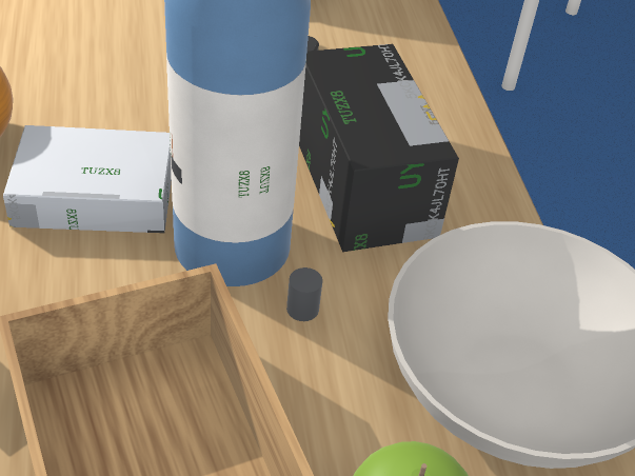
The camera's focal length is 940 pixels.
The distance between the lens and the cylinder at pixel (304, 294) is 22.2 inches.
The distance from the camera to the spot at (54, 123) is 27.3 inches.
The spot at (24, 320) has a depth from the camera of 19.4 inches.
The range from the camera to the spot at (441, 378) is 21.7 inches.
